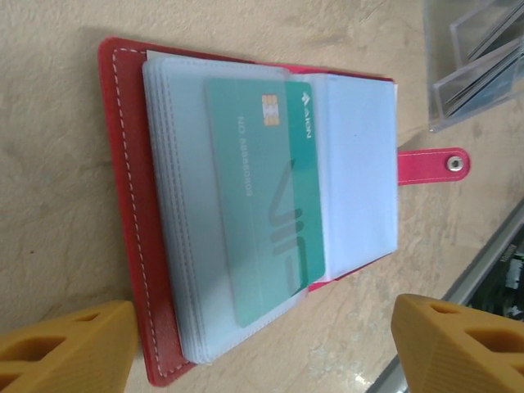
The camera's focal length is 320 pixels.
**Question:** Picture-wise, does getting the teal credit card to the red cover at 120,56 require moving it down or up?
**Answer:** Up

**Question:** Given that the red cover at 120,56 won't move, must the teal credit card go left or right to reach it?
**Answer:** Left

